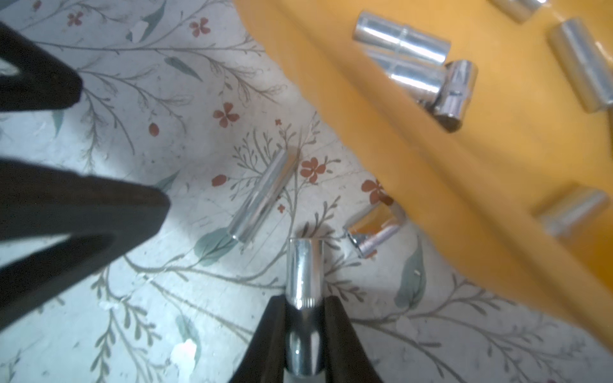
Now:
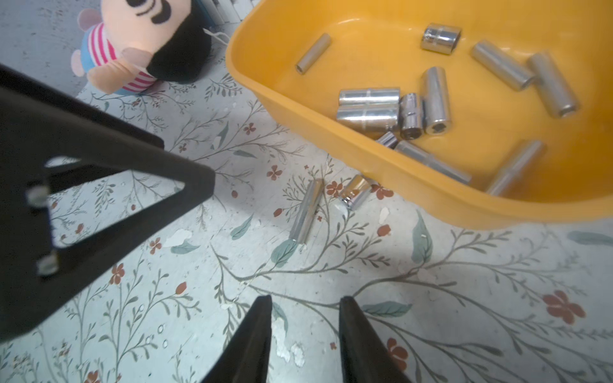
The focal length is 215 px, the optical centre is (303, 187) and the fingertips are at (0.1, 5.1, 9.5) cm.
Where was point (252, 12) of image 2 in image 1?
out of view
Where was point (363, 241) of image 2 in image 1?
[336, 259]
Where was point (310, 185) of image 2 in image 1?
[279, 154]
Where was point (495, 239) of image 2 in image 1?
[501, 300]
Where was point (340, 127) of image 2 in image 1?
[380, 73]
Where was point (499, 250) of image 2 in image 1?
[502, 315]
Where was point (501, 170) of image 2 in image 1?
[540, 218]
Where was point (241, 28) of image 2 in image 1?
out of view
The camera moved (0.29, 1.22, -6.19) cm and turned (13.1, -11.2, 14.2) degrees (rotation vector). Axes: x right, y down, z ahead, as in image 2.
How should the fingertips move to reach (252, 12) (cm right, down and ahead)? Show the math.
Match in image 1: out of view, so can't triangulate
Estimated depth ≈ 18.3 cm
Right of the camera ≈ -4.4 cm
Down from the camera ≈ -13.9 cm
From the fingertips = (right, down, depth) − fingertips = (-4.4, -13.9, 18.3) − (0.1, 5.1, 9.5) = (-4.5, -19.0, 8.8) cm
Between the fingers? no
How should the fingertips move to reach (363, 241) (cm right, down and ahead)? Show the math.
Match in image 1: (336, 259)
Lens distortion: small
With the camera's turn undone = (336, 259) rotated by (-13.1, 11.2, -14.2) degrees = (414, 307)
Shift in y = 307 − 241 = 66 px
Pixels from centre = 307 − 187 = 120 px
Depth = (focal length × move down − pixels from centre × move ahead) ÷ shift = (215 × 1.22 − 120 × (-6.19)) ÷ 66 = (262.3 − (-742.8)) ÷ 66 = 1005.1 ÷ 66 = 15.2 cm
Right of the camera ≈ 4.3 cm
Down from the camera ≈ 3.6 cm
From the fingertips = (right, down, depth) − fingertips = (4.3, 3.6, 15.2) − (0.1, 5.1, 9.5) = (4.2, -1.5, 5.7) cm
Between the fingers? no
